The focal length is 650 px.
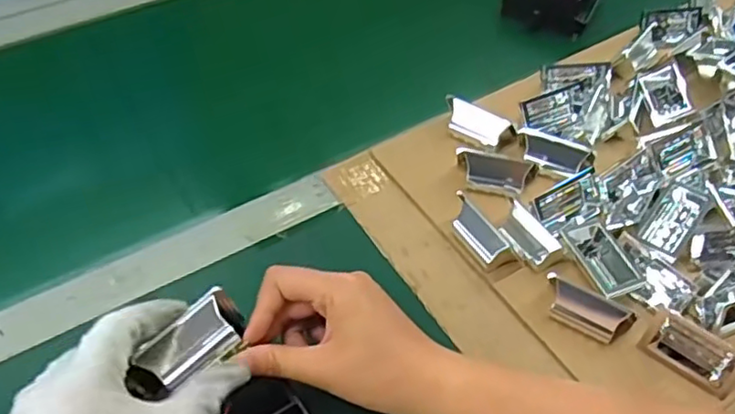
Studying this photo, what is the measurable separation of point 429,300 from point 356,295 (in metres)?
0.110

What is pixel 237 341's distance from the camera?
0.368 metres

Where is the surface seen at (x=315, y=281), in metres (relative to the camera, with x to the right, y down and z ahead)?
(-0.028, 0.042, 0.366)

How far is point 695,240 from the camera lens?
457mm

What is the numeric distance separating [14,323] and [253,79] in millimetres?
639

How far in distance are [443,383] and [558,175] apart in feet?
0.788

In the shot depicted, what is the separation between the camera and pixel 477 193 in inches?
20.34

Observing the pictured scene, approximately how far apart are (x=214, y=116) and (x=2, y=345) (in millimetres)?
656

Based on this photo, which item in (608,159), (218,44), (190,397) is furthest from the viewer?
(218,44)

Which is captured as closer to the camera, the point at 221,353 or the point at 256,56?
the point at 221,353

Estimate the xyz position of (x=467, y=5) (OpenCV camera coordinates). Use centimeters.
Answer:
(14.4, -28.0, 92.7)

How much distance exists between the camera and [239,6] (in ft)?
3.271

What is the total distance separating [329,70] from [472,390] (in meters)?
0.741

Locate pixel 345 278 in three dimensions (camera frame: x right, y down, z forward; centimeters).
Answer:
(-1.1, 4.1, 36.6)

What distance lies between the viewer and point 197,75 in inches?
41.11

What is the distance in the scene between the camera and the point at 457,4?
93.0 cm

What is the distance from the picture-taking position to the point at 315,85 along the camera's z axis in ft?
3.376

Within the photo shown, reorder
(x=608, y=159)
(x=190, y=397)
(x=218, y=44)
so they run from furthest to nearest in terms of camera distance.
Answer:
(x=218, y=44) → (x=608, y=159) → (x=190, y=397)

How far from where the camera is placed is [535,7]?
0.674 metres

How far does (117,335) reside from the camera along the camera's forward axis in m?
0.329

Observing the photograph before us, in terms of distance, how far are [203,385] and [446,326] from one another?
0.176m

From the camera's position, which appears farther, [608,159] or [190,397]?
[608,159]

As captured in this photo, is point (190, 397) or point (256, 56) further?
point (256, 56)
